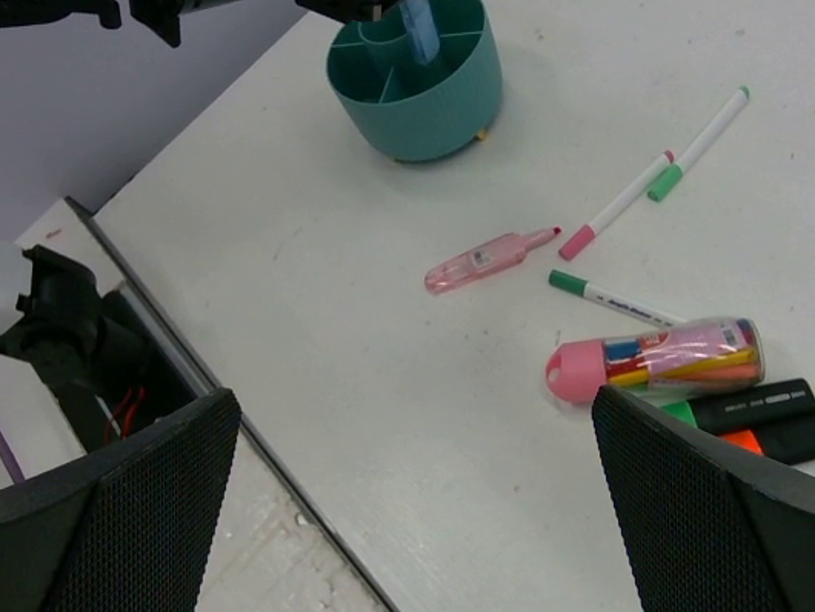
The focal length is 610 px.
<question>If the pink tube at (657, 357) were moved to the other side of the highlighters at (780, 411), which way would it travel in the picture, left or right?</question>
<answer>right</answer>
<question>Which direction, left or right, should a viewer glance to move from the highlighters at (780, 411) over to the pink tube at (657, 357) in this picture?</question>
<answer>left</answer>
